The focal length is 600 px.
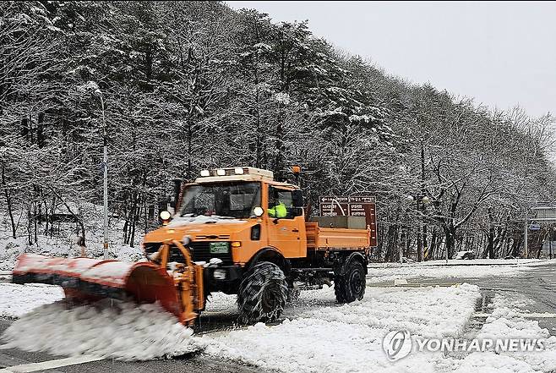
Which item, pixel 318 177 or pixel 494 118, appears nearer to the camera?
pixel 318 177

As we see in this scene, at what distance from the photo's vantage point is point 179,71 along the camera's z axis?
33.3 meters

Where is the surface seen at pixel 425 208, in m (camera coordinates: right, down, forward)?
(11.37, 1.69, 46.03)

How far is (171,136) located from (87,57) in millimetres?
6878

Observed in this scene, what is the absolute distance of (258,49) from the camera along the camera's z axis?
3700 centimetres

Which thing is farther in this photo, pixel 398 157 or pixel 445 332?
pixel 398 157

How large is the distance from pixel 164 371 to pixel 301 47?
3313cm

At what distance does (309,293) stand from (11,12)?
22595 mm

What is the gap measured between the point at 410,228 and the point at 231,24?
21.1m

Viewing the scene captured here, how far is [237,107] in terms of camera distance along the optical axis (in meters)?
34.3

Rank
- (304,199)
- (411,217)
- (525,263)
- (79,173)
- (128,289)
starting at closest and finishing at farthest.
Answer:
(128,289) → (304,199) → (79,173) → (525,263) → (411,217)

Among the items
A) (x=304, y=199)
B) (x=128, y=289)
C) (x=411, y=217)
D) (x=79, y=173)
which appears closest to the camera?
(x=128, y=289)

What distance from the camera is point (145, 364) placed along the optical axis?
288 inches

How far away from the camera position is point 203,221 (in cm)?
1062

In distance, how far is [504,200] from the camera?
47.3 m

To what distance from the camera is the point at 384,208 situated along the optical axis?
41969 millimetres

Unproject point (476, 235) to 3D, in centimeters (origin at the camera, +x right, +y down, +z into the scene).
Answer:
(2077, 511, 6228)

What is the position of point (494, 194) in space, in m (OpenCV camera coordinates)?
(16.87, 0.66, 46.44)

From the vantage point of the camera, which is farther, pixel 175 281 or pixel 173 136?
pixel 173 136

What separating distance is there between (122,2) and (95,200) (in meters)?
23.4

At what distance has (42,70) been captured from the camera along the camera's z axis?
31297 mm

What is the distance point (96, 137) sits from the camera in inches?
1303

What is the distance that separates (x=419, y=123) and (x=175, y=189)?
43.5 metres
